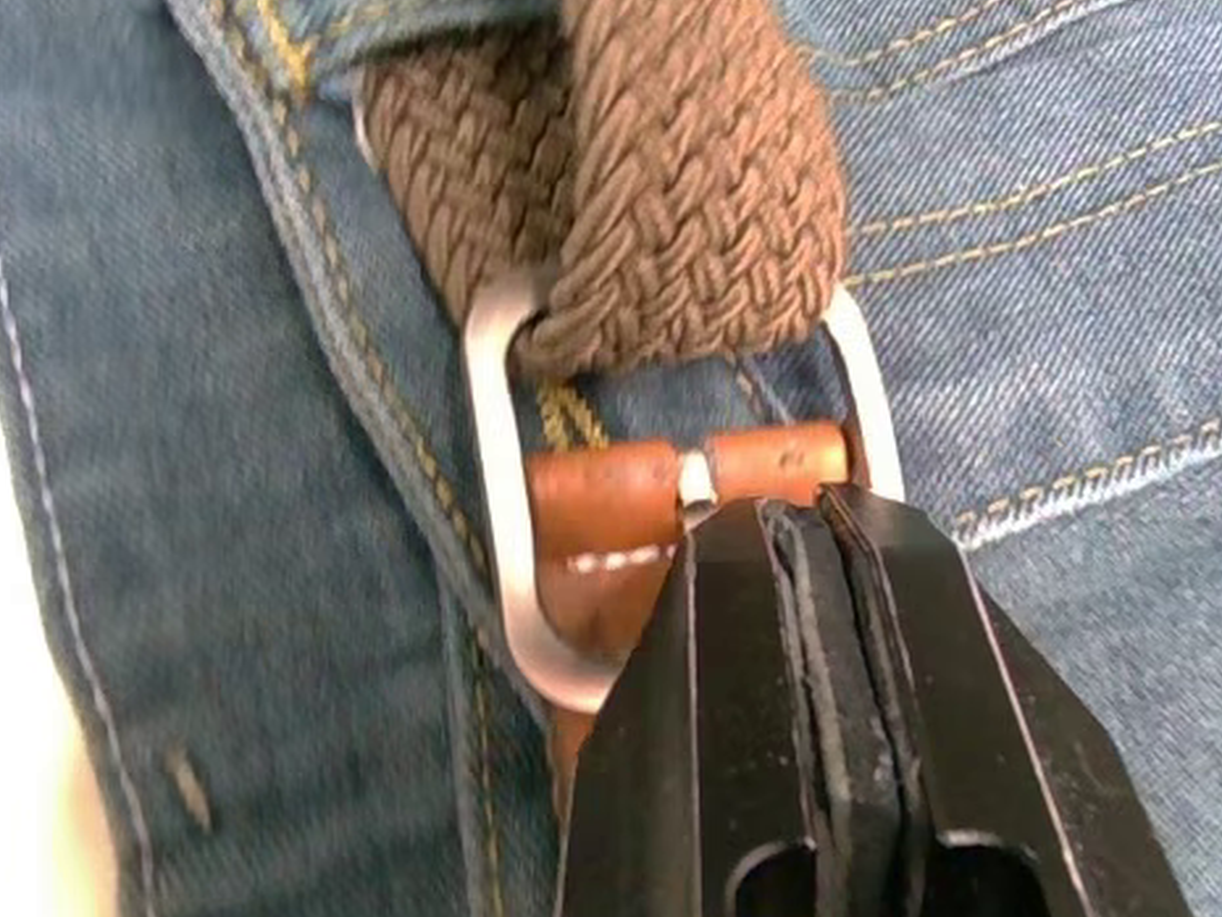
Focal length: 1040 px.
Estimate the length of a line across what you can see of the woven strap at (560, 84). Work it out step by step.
True size ≈ 4.6 cm
Endpoints: (366, 133), (782, 30)
Size in pixels = √((782 - 366)² + (133 - 30)²) = 429 px
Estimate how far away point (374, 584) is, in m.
0.106
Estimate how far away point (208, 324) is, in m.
0.114
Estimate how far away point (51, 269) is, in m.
0.112
